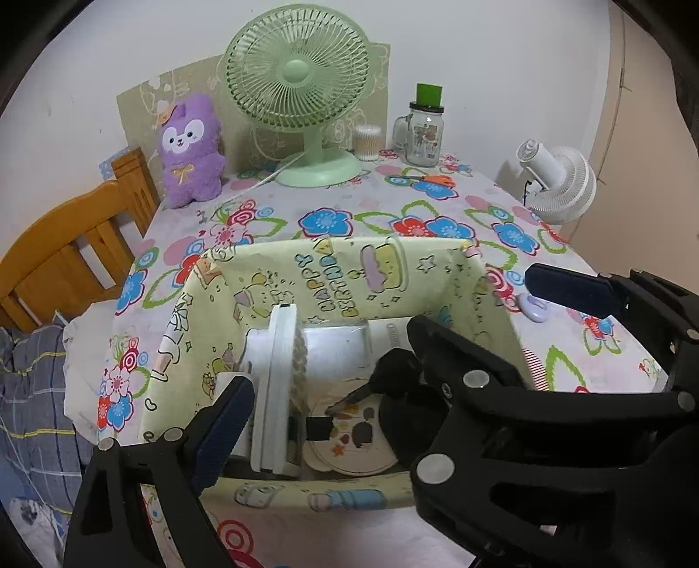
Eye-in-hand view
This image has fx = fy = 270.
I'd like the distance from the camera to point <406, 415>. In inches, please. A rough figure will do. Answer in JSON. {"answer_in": 6}
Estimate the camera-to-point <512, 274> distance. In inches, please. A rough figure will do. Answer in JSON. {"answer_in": 12}
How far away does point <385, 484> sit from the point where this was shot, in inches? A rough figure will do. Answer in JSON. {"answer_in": 3}
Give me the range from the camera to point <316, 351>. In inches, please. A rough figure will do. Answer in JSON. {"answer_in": 9}
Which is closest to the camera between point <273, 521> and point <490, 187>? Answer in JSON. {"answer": "point <273, 521>"}
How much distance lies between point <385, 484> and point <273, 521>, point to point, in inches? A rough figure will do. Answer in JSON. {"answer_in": 5}
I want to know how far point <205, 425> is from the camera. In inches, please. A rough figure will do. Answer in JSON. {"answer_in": 3}
